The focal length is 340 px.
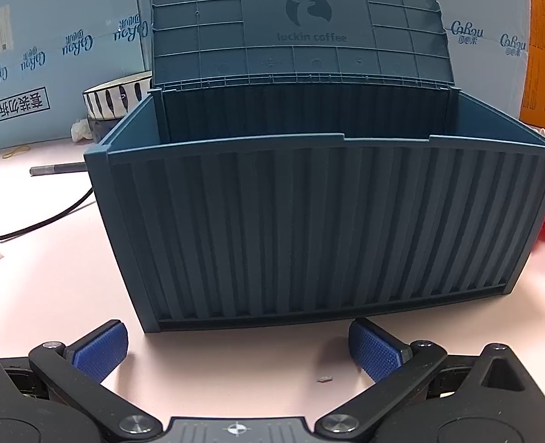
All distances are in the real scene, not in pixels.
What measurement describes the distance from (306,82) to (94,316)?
18.4 cm

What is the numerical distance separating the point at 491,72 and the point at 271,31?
372 millimetres

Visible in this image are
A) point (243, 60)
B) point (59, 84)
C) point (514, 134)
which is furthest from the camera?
point (59, 84)

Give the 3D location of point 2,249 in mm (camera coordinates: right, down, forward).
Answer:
(-209, 18, 208)

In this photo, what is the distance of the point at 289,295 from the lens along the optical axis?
5.89 inches

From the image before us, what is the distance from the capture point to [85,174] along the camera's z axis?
0.314 metres

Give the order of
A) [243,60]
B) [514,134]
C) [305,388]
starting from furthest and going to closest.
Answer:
[243,60] > [514,134] > [305,388]

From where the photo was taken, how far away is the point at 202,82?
196 millimetres

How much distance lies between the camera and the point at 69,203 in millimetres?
266

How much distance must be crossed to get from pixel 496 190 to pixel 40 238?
0.965 ft

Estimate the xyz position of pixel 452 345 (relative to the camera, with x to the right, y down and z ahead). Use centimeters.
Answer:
(9.1, 5.9, 14.6)

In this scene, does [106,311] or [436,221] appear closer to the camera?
[436,221]

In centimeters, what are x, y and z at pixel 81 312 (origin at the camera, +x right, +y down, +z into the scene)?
(-10.4, 4.9, 16.4)

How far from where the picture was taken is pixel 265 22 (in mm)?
195

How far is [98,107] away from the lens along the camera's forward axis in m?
0.304

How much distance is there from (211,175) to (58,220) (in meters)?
0.200

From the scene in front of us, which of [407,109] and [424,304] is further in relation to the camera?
[407,109]

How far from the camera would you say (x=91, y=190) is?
276mm

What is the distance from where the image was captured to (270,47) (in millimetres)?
198

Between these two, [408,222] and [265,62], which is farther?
[265,62]

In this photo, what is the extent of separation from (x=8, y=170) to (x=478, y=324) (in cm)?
51.1

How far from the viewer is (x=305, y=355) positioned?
14.6 cm

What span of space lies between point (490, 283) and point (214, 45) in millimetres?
215
